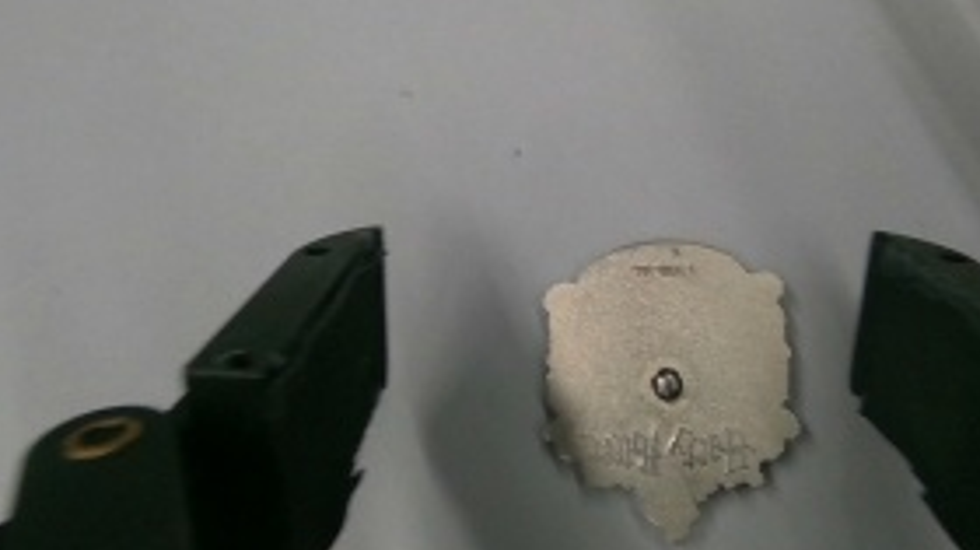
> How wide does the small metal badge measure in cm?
About 3.4 cm.
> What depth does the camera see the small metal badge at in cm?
About 11.0 cm.
